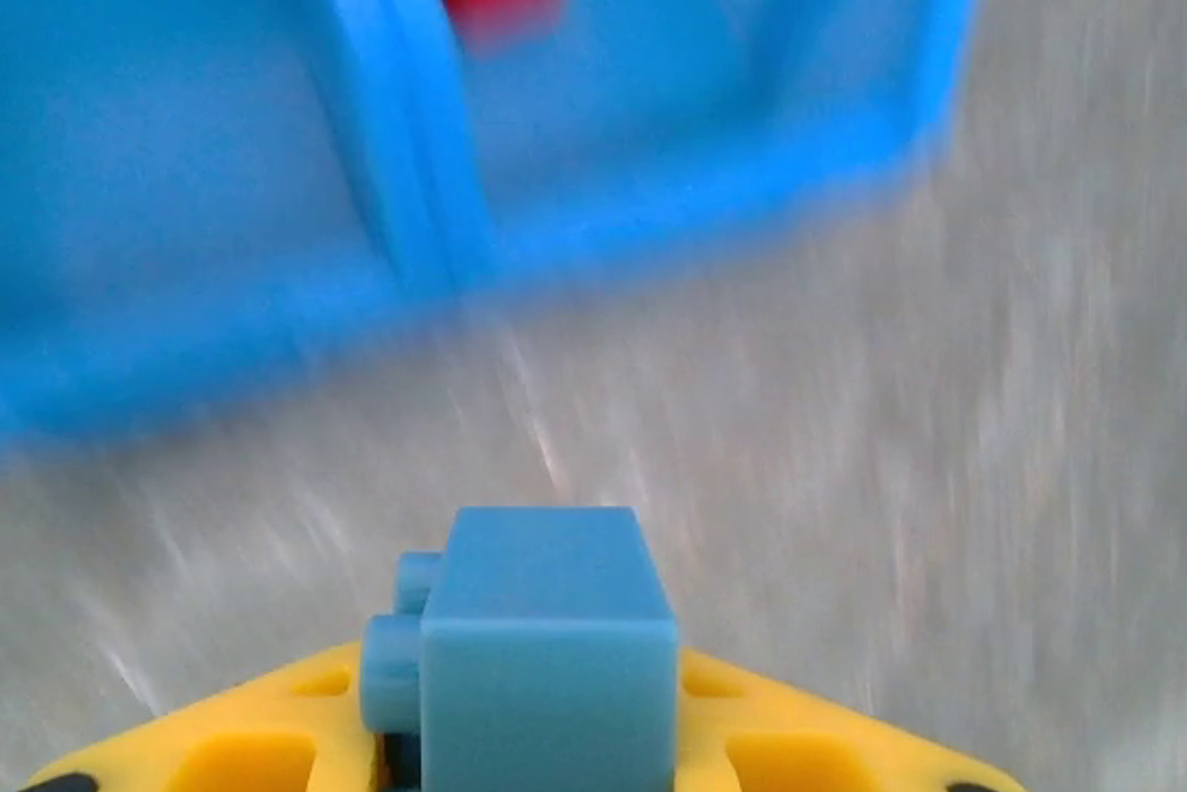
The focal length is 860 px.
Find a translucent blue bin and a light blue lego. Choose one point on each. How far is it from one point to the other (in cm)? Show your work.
Translucent blue bin: at (164, 136), depth ≈ 29.0 cm
Light blue lego: at (524, 655), depth ≈ 6.6 cm
Gap across the image ≈ 15.5 cm
Depth gap = 29.0 − 6.6 = 22.4 cm
Total distance = √(gap across the image² + depth gap²) = √(15.5² + 22.4²) = 27.2 cm
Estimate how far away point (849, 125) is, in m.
0.246
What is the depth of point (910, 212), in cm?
30.4
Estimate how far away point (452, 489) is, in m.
0.264
